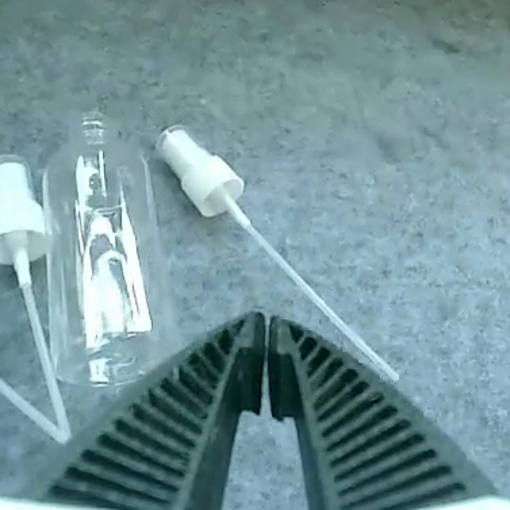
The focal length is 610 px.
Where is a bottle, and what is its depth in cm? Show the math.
Location: (114, 332)
Opposite edges: (47, 257), (159, 241)
Apparent size = √((159 − 47)² + (257 − 241)²) = 113 px
True size ≈ 4.4 cm
Distance from the camera = focal length × true size / apparent size = 610 × 4.4 / 113 = 23.8 cm
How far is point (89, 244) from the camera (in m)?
0.251
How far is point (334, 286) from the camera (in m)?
0.270
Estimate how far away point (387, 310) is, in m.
0.270
